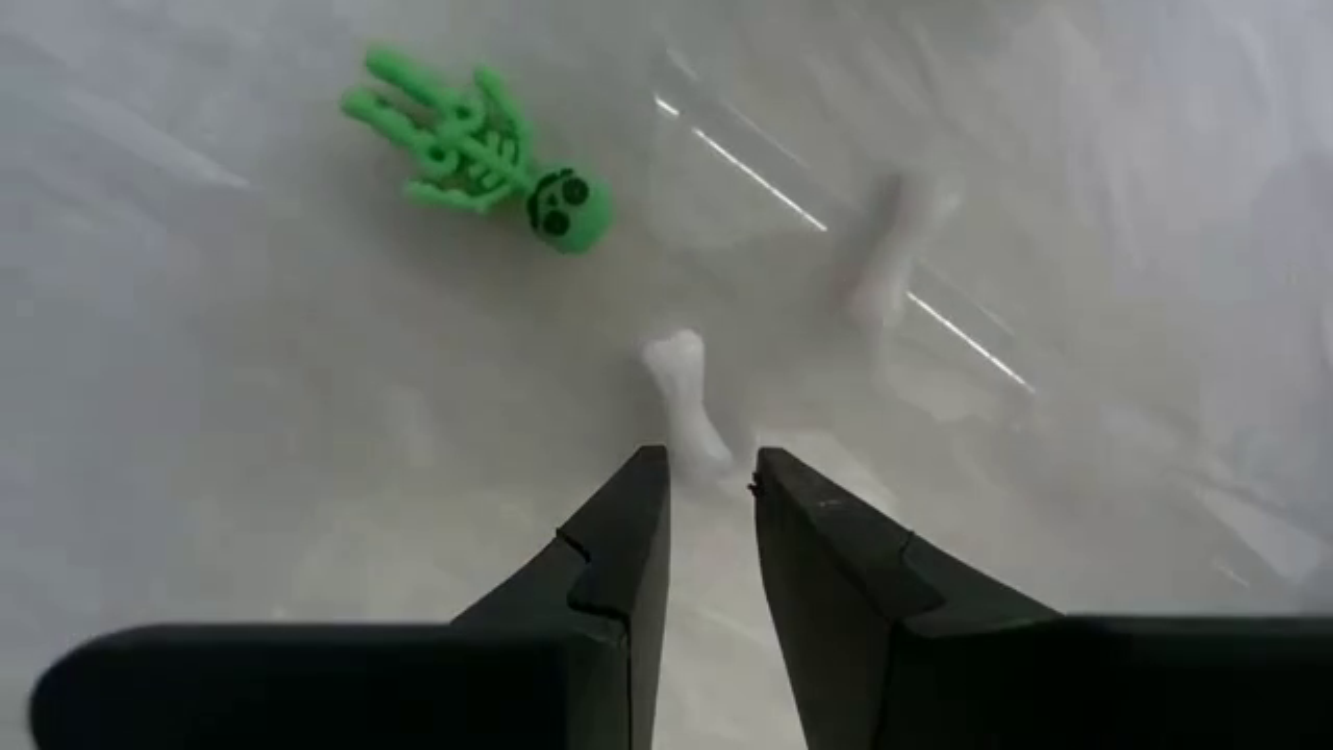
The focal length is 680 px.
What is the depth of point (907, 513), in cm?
12.4
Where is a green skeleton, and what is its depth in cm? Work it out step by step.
Location: (484, 151)
Opposite edges: (459, 207), (503, 81)
Span in the image = √((503 - 459)² + (207 - 81)²) = 133 px
Actual span ≈ 1.7 cm
Distance = focal length × actual span / span in the image = 680 × 1.7 / 133 = 8.7 cm
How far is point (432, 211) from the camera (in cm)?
9.6
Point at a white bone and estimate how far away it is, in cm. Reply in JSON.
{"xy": [688, 396], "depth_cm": 11.1}
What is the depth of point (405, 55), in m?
0.09
